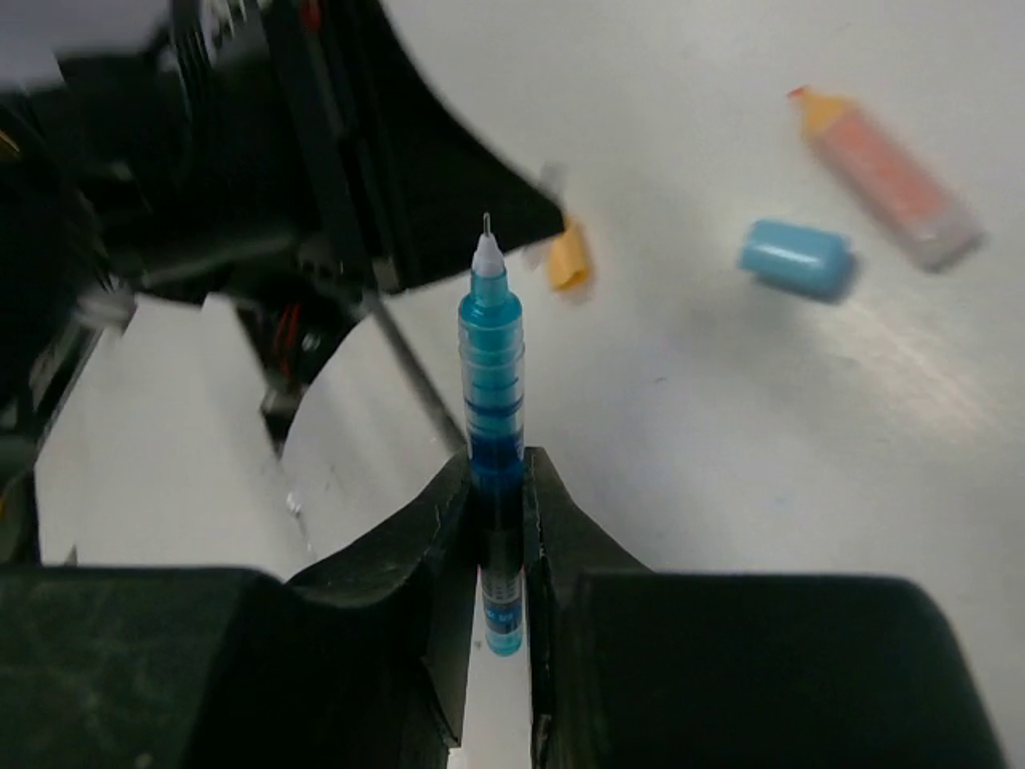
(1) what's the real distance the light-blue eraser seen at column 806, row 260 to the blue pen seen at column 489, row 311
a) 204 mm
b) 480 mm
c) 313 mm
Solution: a
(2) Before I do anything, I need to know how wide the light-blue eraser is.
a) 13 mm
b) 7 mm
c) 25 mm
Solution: c
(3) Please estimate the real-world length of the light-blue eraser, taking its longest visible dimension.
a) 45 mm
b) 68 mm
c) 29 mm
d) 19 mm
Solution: a
